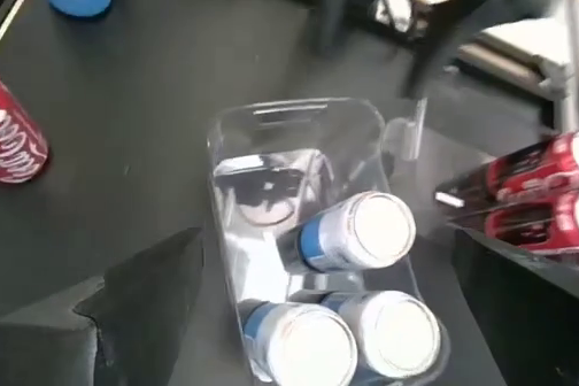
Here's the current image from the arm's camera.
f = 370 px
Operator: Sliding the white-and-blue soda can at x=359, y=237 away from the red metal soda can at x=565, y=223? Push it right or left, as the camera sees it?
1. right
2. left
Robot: 2
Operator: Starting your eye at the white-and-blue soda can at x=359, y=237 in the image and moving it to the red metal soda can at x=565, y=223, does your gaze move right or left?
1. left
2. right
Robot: 2
